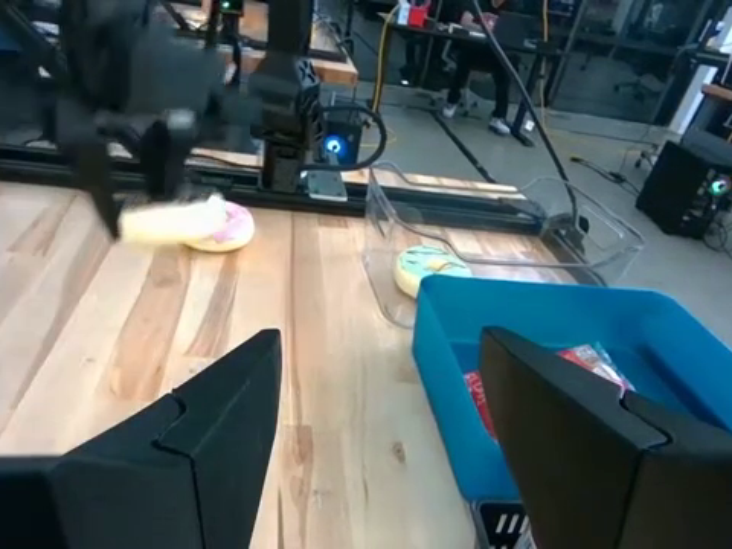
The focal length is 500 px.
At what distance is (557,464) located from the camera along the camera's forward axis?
0.258 feet

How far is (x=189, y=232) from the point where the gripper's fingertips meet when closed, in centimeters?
25.9

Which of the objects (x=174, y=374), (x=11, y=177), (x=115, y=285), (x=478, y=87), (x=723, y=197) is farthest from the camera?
(x=478, y=87)

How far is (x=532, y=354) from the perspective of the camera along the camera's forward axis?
9.1 centimetres

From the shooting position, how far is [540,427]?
0.271 feet

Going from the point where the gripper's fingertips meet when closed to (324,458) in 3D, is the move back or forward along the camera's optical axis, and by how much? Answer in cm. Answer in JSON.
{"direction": "forward", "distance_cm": 22.4}

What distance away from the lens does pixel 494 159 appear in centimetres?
380.9

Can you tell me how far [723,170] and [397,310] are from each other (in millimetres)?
3278

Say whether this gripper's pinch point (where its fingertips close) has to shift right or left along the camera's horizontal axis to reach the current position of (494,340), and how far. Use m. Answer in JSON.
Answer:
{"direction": "right", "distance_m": 0.020}

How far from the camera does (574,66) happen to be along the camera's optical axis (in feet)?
14.870

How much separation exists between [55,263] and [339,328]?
275 mm

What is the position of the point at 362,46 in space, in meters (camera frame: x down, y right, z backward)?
(-2.047, -0.039, -4.423)

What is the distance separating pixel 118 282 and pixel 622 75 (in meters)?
5.203

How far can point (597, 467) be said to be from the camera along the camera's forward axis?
0.226 feet

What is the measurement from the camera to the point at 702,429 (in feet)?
0.217

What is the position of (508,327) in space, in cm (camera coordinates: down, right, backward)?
(4.9, 13.3, -47.0)

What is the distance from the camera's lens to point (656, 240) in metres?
3.028

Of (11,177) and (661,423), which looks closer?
(661,423)

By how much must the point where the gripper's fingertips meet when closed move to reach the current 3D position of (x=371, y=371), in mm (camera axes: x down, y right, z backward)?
(63, -2, -306)

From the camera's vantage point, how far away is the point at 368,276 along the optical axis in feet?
1.766

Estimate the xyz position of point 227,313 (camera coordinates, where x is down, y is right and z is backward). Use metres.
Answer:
(0.035, -0.125, -0.443)

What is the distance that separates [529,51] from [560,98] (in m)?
0.745

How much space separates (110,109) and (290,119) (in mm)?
292

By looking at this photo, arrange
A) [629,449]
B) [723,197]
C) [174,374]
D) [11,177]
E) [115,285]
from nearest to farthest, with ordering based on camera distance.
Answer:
[629,449] → [174,374] → [115,285] → [11,177] → [723,197]

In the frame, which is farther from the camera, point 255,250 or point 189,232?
point 255,250

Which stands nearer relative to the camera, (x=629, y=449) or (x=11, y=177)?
(x=629, y=449)

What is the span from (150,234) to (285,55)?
30.8cm
